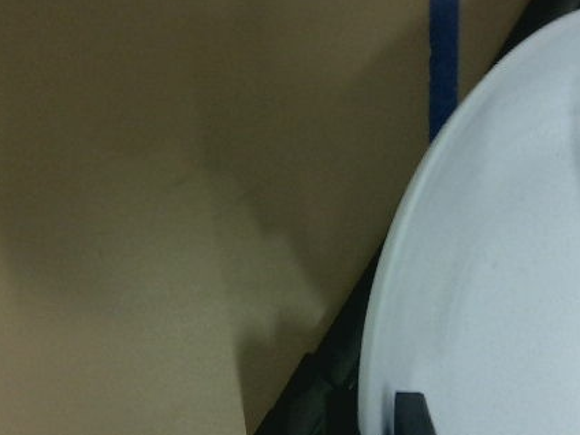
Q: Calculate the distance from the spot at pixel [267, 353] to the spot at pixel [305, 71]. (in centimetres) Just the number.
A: 9.0
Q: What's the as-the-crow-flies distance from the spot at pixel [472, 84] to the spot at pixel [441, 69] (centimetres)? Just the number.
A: 1.2
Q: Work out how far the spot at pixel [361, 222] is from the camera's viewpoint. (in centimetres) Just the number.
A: 19.8
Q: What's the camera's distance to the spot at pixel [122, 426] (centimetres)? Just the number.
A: 20.4
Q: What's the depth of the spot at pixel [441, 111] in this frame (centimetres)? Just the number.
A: 19.3
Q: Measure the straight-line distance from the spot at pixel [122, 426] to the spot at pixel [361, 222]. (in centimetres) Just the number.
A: 9.9
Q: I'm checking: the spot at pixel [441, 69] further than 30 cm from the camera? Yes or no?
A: No
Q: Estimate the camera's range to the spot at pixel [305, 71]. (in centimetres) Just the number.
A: 18.1
